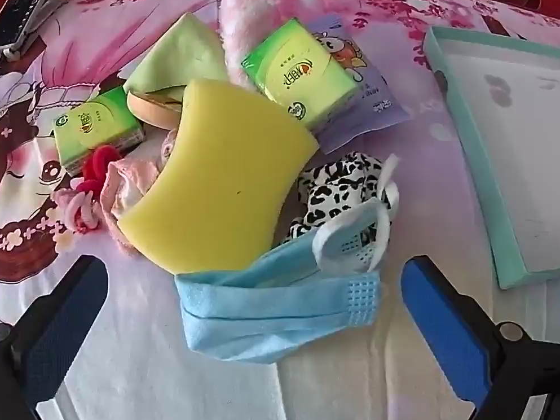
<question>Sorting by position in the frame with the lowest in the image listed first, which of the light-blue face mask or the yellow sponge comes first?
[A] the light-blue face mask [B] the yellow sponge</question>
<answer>[A] the light-blue face mask</answer>
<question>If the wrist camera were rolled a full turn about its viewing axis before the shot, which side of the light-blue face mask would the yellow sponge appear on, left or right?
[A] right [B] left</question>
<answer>[B] left</answer>
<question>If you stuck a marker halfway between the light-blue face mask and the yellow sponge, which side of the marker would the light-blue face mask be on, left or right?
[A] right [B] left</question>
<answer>[A] right</answer>
